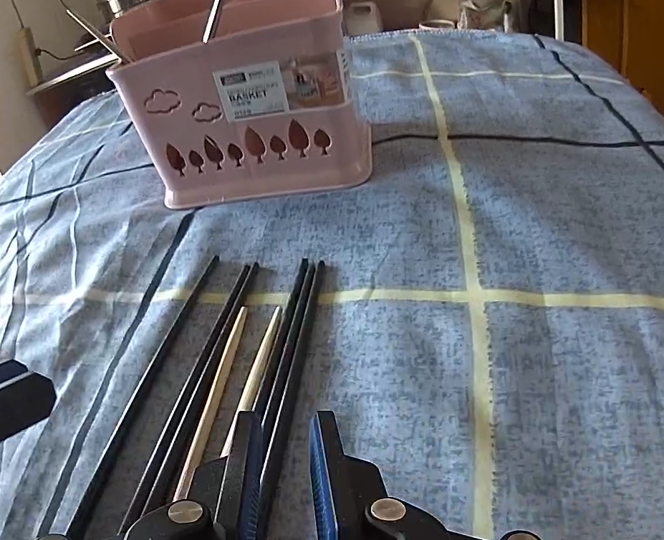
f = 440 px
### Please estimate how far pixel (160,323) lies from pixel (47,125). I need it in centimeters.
160.8

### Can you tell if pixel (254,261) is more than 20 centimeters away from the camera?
yes

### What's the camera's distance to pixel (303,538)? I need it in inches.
5.0

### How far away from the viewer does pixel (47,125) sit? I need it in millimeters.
1350

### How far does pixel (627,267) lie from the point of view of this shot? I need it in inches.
7.3

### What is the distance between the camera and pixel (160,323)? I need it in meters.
0.211

